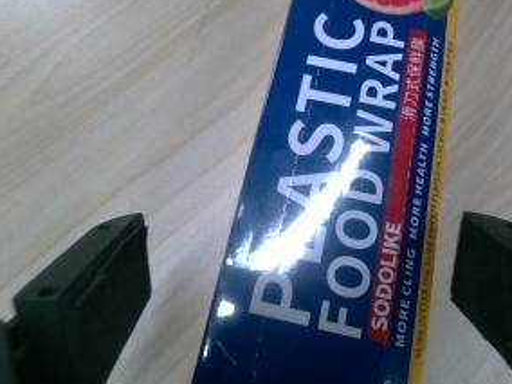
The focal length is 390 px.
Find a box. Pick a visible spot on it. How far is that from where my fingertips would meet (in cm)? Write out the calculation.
Where the fingertips would meet: at (296, 235), depth ≈ 11.4 cm
Box: at (312, 350), depth ≈ 8.0 cm
Forward = object depth - fingertip depth = 8.0 - 11.4 = -3.4 cm
Right of the fingertips ≈ 0.1 cm
Down from the fingertips ≈ 2.1 cm
Straight-line distance = √(forward² + right² + down²) = √((-3.4)² + 0.1² + 2.1²) = 4.0 cm
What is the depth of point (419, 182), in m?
0.090
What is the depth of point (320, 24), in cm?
10.1
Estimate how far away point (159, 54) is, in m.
0.159
